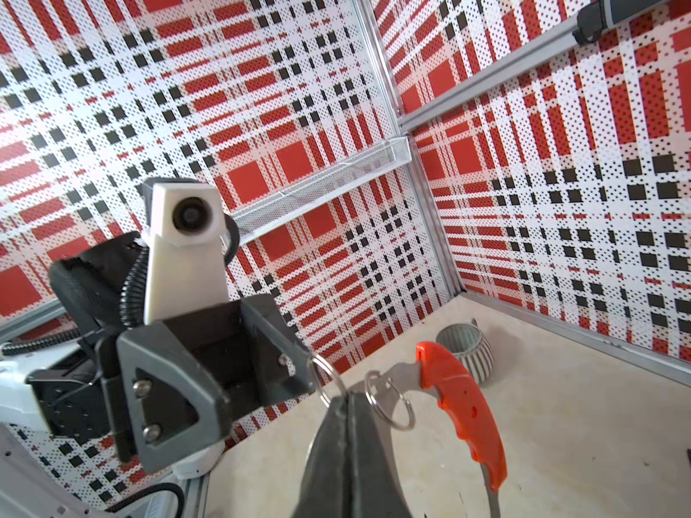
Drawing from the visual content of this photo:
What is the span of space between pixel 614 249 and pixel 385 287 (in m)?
0.48

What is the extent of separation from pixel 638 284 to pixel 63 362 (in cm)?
73.9

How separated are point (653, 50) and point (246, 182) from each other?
659mm

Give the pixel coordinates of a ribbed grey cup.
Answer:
(467, 354)

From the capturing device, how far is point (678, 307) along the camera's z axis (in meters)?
0.42

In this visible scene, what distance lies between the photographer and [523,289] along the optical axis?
2.187 ft

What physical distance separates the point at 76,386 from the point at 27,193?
51.8cm

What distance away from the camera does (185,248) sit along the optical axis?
0.552 feet

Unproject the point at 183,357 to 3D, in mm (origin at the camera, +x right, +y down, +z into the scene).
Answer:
(-72, 41, 130)

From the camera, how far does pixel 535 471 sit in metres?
0.38

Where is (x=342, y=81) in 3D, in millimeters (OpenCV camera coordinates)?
(-6, -400, 694)

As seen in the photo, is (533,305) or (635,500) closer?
(635,500)

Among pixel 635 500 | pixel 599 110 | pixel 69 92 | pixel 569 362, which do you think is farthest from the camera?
pixel 69 92

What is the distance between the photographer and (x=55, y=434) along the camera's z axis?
25.1 centimetres

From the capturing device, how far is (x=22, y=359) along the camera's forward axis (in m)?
0.27

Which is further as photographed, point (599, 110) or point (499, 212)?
point (499, 212)

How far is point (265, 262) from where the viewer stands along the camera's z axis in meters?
0.69

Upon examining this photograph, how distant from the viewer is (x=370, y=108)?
724 millimetres
